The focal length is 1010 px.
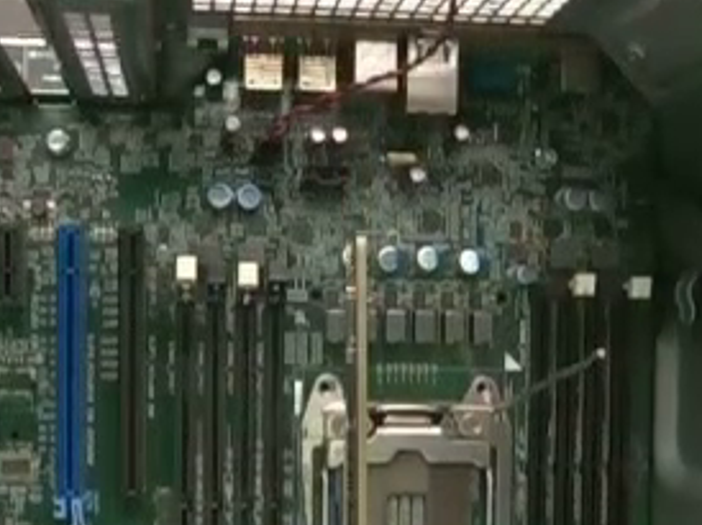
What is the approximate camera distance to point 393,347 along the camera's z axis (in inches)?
14.06

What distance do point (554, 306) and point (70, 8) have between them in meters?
0.196

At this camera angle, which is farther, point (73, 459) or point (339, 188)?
point (339, 188)

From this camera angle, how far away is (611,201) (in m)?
0.374

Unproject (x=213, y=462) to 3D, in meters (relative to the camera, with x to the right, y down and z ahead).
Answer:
(-0.047, 0.069, 0.343)

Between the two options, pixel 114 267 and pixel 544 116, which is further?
pixel 544 116

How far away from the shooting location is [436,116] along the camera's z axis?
33.9 cm

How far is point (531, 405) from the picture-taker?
36.2cm

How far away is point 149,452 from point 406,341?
0.097 m

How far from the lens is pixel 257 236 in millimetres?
353

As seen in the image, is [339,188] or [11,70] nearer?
[11,70]

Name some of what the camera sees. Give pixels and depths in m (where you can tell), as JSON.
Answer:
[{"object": "ram", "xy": [362, 416]}, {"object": "CPU socket", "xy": [431, 505], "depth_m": 0.352}, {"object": "motherboard", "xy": [1, 490], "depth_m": 0.332}]

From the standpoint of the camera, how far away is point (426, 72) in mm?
335

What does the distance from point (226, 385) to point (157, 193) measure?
0.070m

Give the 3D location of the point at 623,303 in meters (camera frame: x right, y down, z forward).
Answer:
(0.098, 0.015, 0.367)

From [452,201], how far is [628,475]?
118 millimetres

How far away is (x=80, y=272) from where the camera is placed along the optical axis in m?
0.336

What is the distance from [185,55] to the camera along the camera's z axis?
345mm
